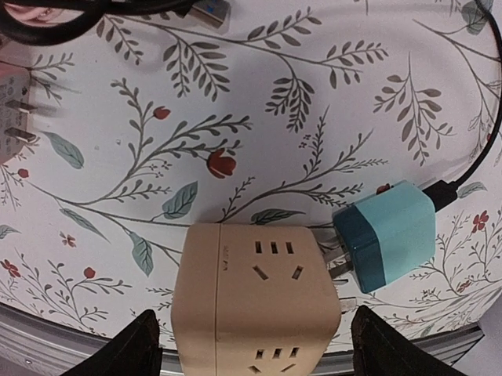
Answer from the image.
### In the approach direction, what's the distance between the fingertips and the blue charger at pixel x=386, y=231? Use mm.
22 millimeters

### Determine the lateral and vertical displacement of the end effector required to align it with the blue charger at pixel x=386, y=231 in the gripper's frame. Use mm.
Right: 56 millimeters, up: 27 millimeters

